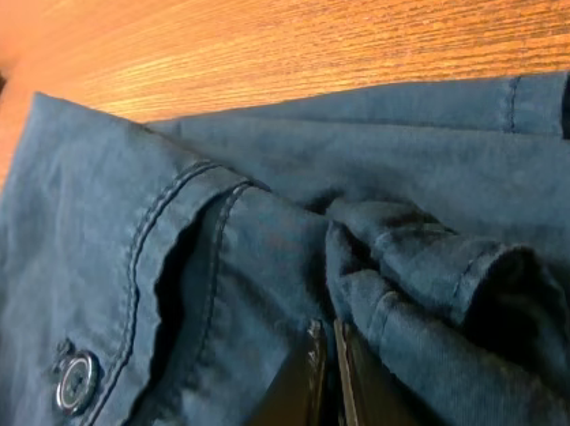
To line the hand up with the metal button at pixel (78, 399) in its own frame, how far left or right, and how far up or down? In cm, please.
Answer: Left 7.7 centimeters, down 4.1 centimeters
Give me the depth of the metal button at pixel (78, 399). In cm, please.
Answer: Approximately 12.8 centimeters
